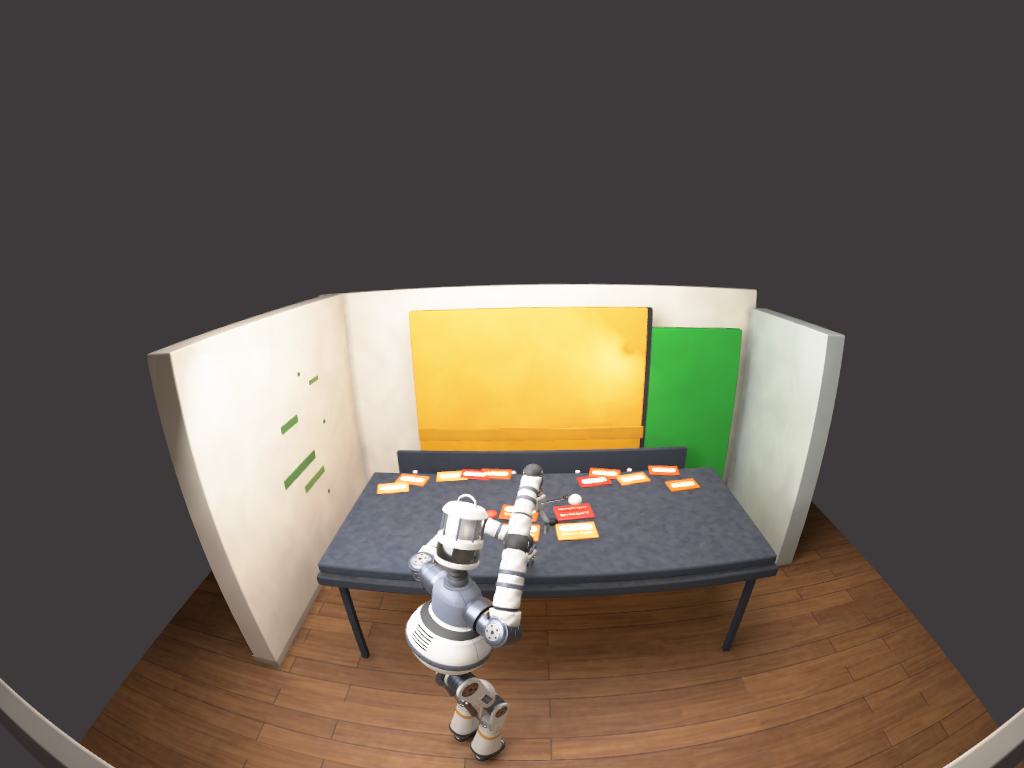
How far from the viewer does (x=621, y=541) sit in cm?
214.8

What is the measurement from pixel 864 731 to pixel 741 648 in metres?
0.97

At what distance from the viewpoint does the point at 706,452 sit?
3514 mm

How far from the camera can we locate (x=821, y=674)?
181.0 cm

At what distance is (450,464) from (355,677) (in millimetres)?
1723

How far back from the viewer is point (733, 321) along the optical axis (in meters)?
3.38

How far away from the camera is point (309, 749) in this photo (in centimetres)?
158.3

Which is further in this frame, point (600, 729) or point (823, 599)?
point (823, 599)

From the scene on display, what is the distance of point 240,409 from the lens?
2050 millimetres

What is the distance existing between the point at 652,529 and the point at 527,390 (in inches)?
59.57

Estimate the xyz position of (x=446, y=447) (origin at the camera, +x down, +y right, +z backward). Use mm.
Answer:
(507, -523, -3567)

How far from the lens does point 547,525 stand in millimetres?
1575

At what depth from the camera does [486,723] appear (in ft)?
5.21

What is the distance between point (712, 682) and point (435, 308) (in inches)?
125.13

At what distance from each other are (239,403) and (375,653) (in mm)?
1634

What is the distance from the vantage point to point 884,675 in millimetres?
1633

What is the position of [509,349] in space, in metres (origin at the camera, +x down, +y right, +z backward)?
(-0.253, -0.018, -3.313)

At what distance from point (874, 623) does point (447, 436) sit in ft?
11.46

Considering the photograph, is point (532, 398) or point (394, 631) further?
point (532, 398)

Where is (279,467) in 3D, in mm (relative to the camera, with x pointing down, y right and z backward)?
(497, -1383, -2423)

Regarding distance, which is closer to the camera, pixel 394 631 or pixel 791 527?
pixel 394 631
